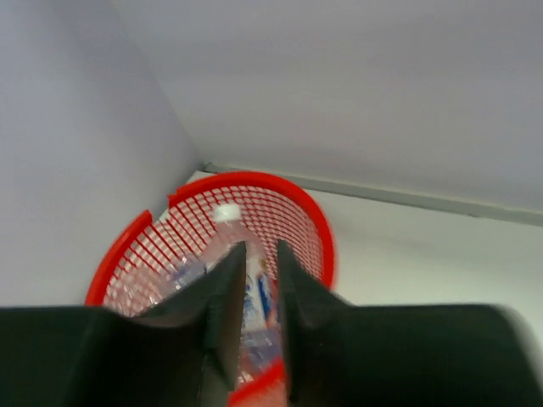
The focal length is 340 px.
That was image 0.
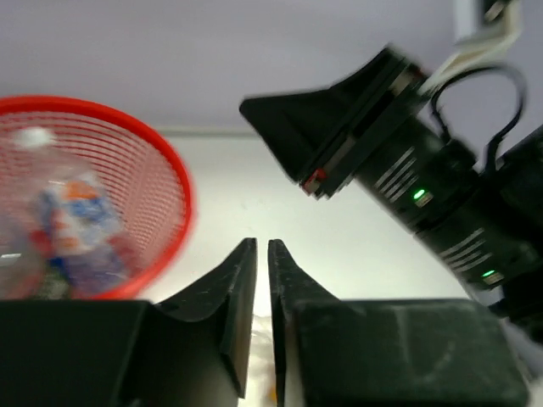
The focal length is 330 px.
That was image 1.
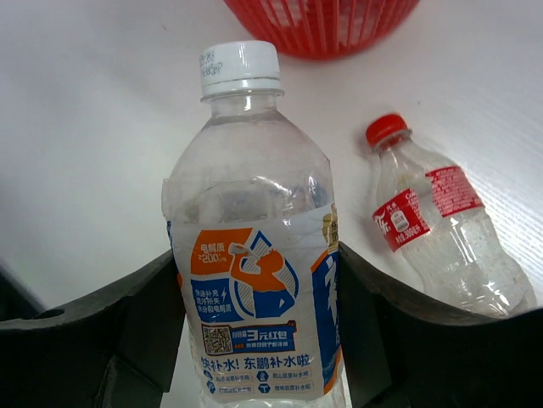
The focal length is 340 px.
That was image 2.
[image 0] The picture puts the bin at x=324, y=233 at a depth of 30.8 cm.
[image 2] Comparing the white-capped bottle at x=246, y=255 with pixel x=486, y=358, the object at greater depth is the white-capped bottle at x=246, y=255.
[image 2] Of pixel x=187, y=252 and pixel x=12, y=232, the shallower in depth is pixel x=187, y=252.
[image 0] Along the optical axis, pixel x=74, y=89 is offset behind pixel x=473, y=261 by 7.6 cm.
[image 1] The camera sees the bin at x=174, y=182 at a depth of 38.1 cm.
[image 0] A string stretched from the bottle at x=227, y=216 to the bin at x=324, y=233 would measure 11.7 cm.
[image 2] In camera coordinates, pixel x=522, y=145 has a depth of 25.2 cm.
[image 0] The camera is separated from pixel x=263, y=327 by 33.3 cm.
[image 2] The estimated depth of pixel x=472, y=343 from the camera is 4.7 cm.
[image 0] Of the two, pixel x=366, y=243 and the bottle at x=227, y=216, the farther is pixel x=366, y=243.
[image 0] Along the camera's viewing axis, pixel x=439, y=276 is 47.1 cm out.
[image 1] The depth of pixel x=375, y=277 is 67.1 cm.
